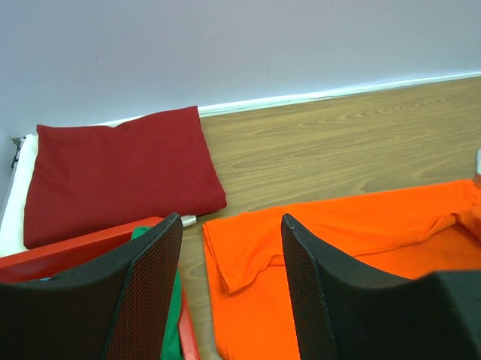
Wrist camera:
left or right for the orange t-shirt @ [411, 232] Answer: right
Estimate the camera's range to the orange t-shirt. In m, please. Answer: approx. 0.430 m
